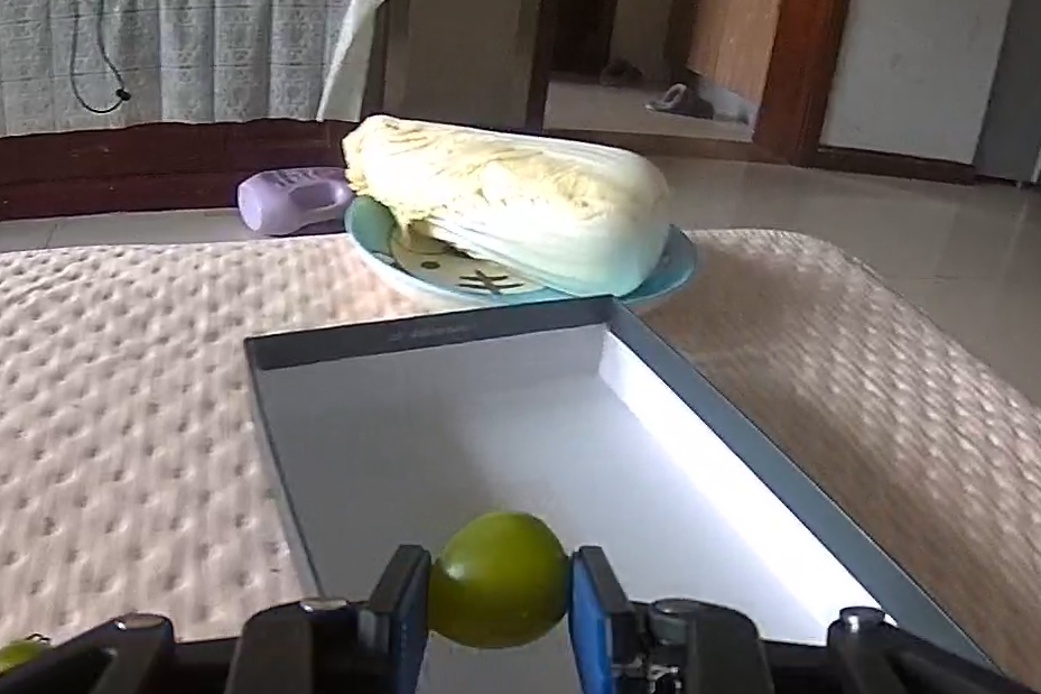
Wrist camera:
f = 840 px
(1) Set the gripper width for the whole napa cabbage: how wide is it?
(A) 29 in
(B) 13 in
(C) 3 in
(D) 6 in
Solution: (C)
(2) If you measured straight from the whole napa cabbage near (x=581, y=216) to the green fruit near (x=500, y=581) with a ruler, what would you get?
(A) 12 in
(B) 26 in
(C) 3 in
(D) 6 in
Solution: (A)
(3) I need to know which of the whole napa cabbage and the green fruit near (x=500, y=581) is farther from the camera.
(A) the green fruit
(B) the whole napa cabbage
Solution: (B)
